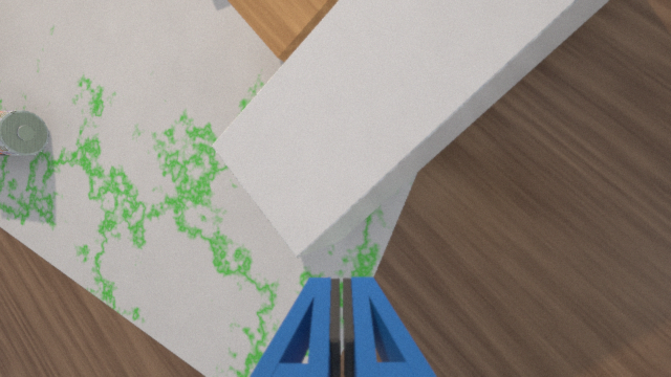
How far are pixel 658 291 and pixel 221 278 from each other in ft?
0.567

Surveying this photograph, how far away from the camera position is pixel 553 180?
0.433ft

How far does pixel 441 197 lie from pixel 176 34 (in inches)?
6.11

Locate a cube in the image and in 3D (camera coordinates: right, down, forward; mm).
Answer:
(283,21), at (-18, -58, 130)

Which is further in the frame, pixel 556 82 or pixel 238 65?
pixel 238 65

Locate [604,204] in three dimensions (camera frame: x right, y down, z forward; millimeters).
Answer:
(92, 6, 127)

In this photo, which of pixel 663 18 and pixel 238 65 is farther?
pixel 238 65

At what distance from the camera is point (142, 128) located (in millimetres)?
199

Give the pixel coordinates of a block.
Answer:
(381,103)

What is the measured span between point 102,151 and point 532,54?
0.707 feet

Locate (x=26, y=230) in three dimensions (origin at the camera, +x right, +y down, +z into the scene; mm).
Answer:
(-194, 27, 233)

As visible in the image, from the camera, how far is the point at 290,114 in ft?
0.392

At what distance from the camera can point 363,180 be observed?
0.111 m

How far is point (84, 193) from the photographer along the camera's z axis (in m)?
0.215

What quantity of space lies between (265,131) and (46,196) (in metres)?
0.187

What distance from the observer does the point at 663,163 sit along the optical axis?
12.1 centimetres

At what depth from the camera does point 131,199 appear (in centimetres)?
20.2

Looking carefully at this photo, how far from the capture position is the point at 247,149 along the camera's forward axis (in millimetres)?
125

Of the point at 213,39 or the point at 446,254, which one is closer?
the point at 446,254
